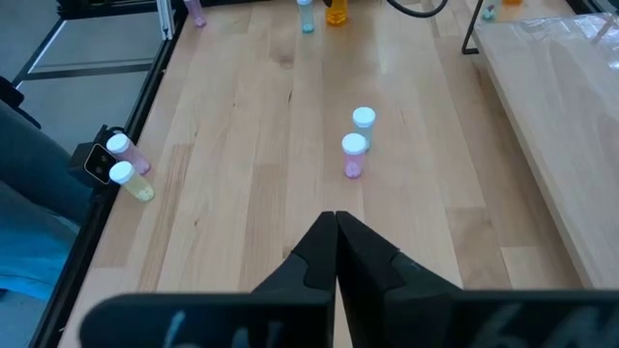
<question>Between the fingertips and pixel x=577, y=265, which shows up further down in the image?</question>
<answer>pixel x=577, y=265</answer>
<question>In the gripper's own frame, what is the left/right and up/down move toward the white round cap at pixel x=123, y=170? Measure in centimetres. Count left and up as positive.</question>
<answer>+23.1, -7.4</answer>
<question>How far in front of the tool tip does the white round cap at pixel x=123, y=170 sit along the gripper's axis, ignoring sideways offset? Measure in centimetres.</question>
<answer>24.7</answer>
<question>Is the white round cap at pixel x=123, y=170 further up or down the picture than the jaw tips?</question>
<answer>up</answer>
